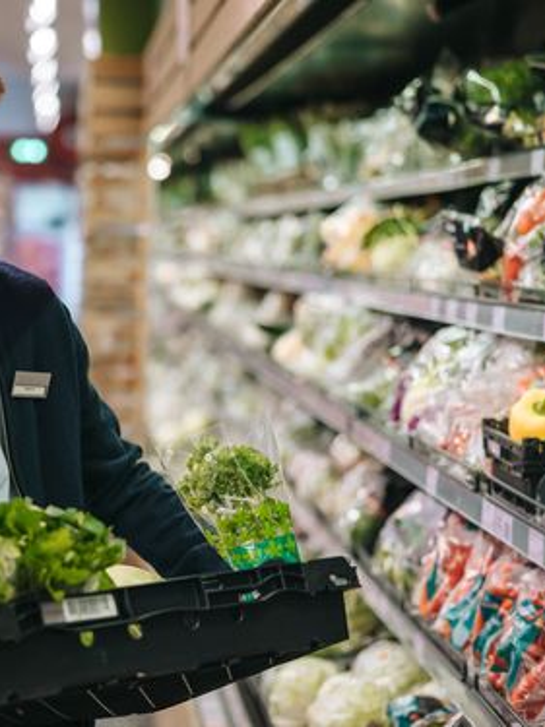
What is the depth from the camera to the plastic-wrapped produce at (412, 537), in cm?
341.6
